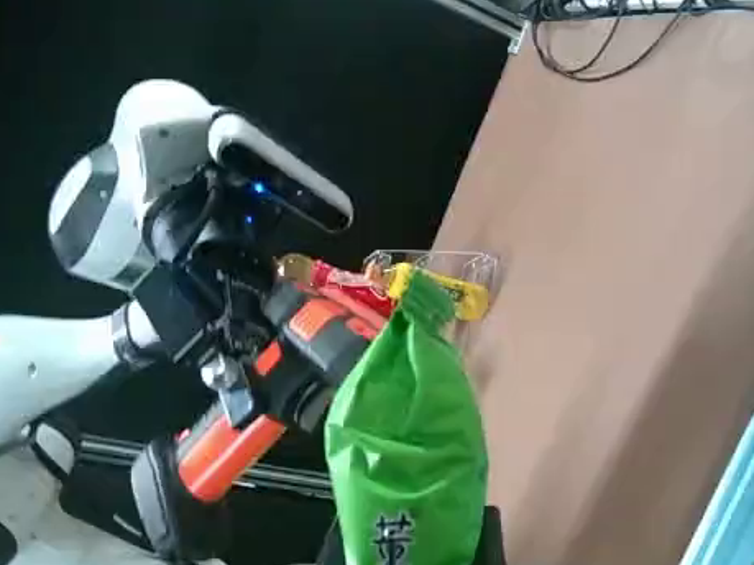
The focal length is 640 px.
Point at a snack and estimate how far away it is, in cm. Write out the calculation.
Pixel: (403, 457)
Edge pixels: (334, 486), (485, 486)
Apparent span = 485 - 334 = 151 px
Actual span ≈ 2.9 cm
Depth = focal length * actual span / apparent span = 640 * 2.9 / 151 = 12.3 cm
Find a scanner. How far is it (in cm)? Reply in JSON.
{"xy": [266, 391], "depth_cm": 37.5}
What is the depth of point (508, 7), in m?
1.29
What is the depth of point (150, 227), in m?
0.38
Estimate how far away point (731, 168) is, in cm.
68.4
